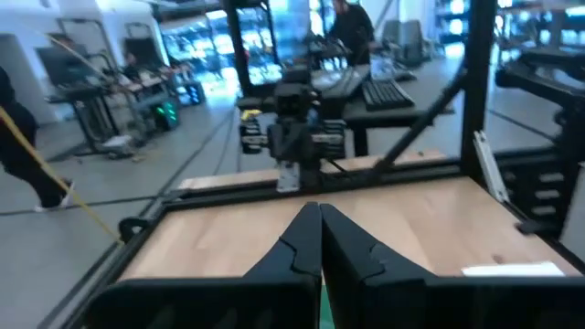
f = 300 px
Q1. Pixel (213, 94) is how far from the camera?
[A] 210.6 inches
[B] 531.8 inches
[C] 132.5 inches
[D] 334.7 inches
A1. A

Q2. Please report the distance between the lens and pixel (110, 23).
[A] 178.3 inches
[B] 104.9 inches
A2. A

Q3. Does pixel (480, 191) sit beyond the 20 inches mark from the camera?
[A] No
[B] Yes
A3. B

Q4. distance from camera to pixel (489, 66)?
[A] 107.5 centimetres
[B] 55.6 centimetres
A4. B

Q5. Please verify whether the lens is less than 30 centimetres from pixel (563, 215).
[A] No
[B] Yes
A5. A

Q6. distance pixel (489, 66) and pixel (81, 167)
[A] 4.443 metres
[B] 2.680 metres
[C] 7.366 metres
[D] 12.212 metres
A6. A

